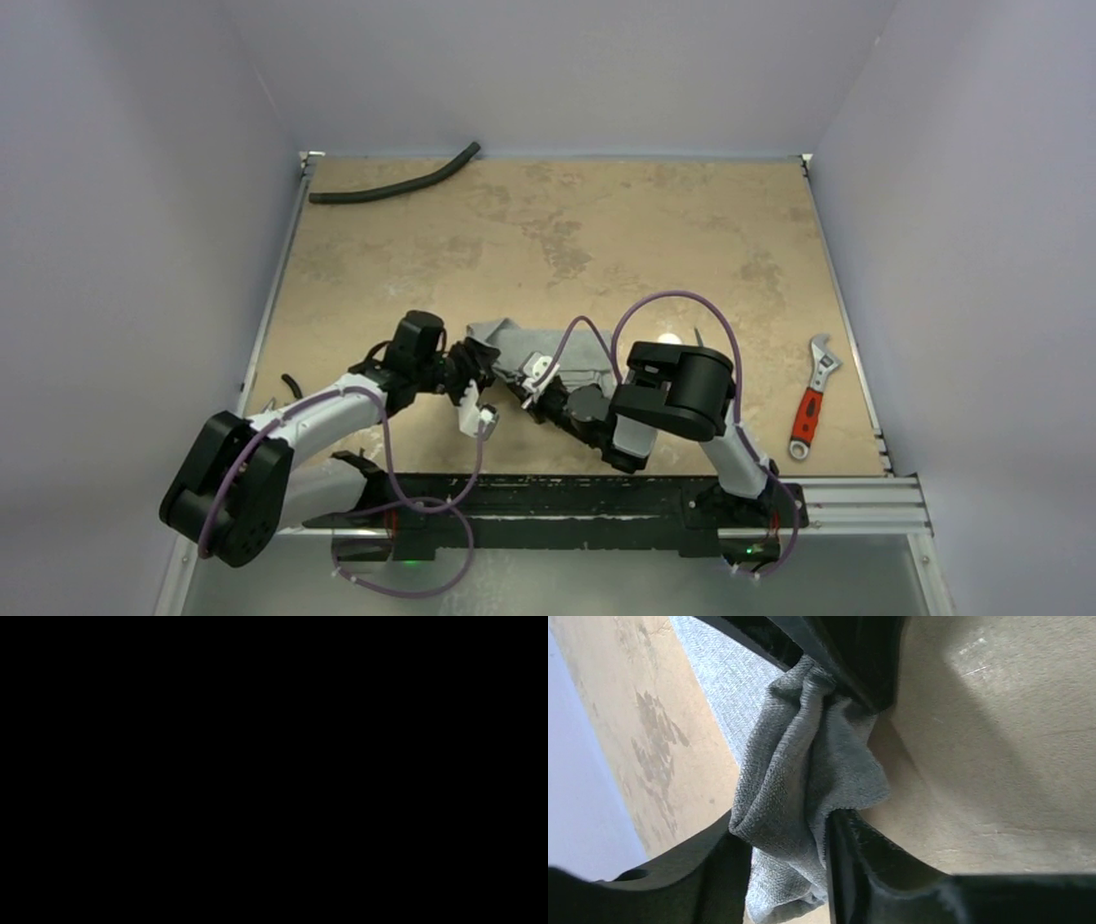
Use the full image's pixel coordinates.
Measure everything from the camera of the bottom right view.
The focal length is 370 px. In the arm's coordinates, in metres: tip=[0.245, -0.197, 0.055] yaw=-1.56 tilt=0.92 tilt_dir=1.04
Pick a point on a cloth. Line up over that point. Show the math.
Cloth: pixel (805, 765)
Where the gripper would land: (868, 770)
Offset right in the image: about 0.013 m, ignoring height (the point only appears left of the landing spot because of the viewpoint)
Offset up in the image: about 0.024 m
Image right, in the arm's axes = (cos(yaw), sin(yaw)) = (cos(-1.56), sin(-1.56)) = (0.011, -1.000)
Image up, in the arm's axes = (-sin(yaw), cos(yaw)) = (1.000, 0.011)
Move = offset right * image right + offset up * image up = 0.013 * (0.011, -1.000) + 0.024 * (1.000, 0.011) = (0.024, -0.013) m
Goal = tip + move = (0.245, -0.197) + (0.024, -0.013) = (0.269, -0.210) m
Length of the move = sqrt(0.024^2 + (-0.013)^2) = 0.027 m
Already lined up (within 0.02 m)? 0.027 >= 0.02, so no
